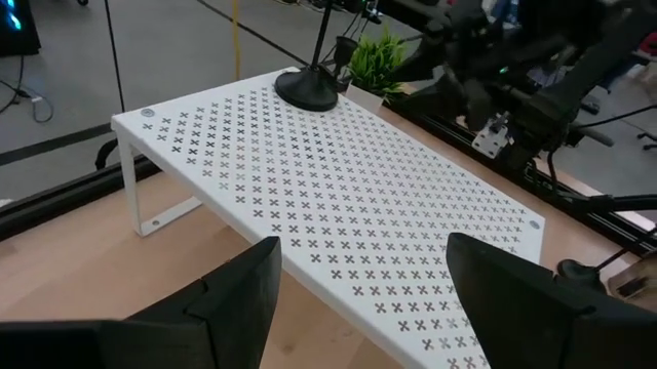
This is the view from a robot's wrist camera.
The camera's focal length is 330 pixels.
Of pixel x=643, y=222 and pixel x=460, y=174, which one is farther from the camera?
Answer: pixel x=643, y=222
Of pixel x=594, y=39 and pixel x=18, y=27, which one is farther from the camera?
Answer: pixel x=18, y=27
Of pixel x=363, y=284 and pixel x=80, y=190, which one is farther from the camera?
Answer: pixel x=80, y=190
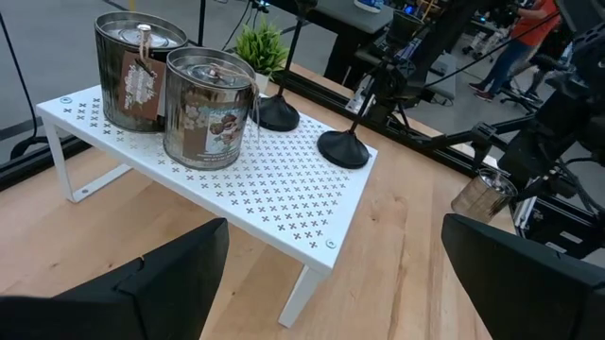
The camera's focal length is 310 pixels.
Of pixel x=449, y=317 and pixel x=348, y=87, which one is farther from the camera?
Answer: pixel x=348, y=87
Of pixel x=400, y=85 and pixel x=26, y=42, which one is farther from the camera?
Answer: pixel x=26, y=42
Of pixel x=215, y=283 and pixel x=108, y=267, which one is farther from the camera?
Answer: pixel x=108, y=267
